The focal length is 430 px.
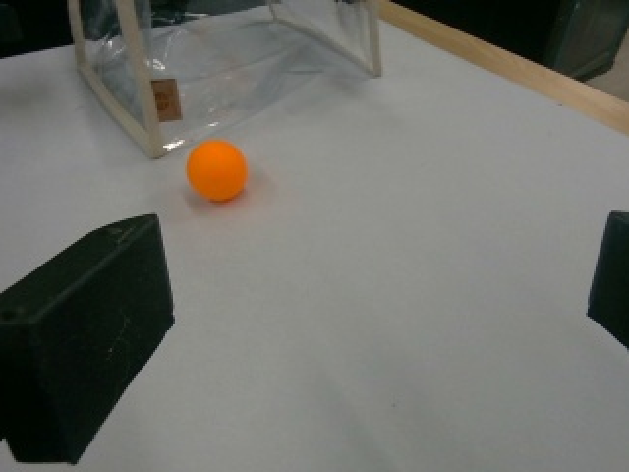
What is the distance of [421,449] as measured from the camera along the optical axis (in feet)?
0.60

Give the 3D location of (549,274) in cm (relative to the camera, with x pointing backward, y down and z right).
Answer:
(-24.4, 2.3, 14.0)

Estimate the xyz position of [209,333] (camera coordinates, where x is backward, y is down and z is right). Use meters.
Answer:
(-0.231, 0.051, -0.055)

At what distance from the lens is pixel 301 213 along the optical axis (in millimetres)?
293

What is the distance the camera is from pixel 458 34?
0.55 m

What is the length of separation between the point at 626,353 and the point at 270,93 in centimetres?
35.1

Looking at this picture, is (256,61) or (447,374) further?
(256,61)

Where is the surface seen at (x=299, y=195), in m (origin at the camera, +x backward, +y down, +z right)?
(-0.306, -0.029, -0.010)

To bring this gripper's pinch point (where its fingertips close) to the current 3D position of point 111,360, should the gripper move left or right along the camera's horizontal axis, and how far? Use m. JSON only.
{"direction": "left", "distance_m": 0.051}

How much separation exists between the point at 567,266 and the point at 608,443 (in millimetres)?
104

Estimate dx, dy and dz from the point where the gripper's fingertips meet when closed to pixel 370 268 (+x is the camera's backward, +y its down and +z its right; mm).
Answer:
(-144, 13, 16)

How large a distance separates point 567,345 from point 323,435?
0.13 metres

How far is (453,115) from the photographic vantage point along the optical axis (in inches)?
14.68

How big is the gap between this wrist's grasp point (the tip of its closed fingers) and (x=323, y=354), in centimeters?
12.0

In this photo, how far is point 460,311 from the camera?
230 millimetres

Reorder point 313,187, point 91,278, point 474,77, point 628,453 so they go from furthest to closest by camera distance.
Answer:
point 474,77
point 313,187
point 628,453
point 91,278

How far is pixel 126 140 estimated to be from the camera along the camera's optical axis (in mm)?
367

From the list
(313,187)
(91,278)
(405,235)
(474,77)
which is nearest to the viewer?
(91,278)

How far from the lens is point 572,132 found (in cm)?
34.5

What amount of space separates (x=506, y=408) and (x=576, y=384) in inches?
1.53

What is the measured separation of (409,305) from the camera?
23.5 centimetres

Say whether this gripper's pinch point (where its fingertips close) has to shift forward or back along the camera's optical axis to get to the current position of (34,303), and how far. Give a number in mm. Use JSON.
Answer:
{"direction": "back", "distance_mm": 51}

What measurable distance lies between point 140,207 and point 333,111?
18.5 centimetres

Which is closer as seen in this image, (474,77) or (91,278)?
(91,278)

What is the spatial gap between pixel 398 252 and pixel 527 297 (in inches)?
3.11

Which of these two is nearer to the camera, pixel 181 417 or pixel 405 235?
pixel 181 417

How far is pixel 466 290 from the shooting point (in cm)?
23.9
